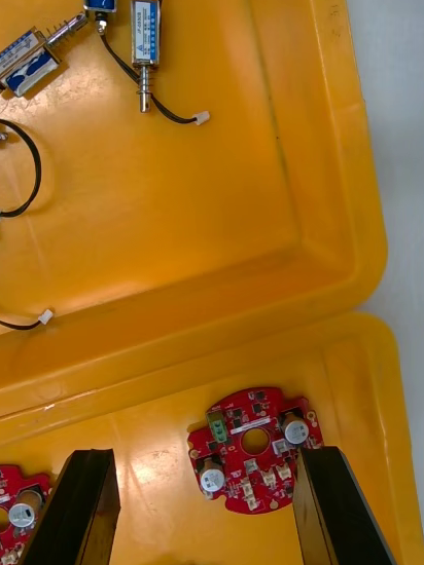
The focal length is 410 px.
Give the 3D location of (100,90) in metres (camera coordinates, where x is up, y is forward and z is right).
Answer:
(0.104, 0.214, -0.060)

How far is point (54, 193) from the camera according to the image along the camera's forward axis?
0.743ft

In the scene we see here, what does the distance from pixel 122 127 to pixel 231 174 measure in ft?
0.22

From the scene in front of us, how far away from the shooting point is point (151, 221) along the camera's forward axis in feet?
0.78

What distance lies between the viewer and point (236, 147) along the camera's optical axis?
0.759 feet

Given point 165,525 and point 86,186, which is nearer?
point 86,186

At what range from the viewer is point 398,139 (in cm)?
24.2

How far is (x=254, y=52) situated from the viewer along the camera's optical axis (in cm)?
21.8

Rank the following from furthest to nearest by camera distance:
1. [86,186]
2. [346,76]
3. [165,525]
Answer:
[165,525]
[86,186]
[346,76]

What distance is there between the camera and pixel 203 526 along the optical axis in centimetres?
30.4

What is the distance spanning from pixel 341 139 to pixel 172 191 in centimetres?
10.0

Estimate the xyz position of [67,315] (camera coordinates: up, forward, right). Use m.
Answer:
(-0.020, 0.244, -0.088)

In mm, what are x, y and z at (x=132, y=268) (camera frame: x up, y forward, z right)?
(8, 243, -48)

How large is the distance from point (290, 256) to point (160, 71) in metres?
0.13

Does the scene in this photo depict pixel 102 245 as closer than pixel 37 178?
No

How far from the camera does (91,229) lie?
234mm

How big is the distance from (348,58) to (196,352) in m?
0.14

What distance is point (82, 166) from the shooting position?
0.22 metres

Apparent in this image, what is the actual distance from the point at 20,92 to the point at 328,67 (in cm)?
15.1

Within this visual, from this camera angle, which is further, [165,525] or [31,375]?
[165,525]

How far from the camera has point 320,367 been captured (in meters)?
0.28

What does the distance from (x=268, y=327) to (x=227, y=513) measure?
186 millimetres

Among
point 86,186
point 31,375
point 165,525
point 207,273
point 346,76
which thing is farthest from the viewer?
point 165,525
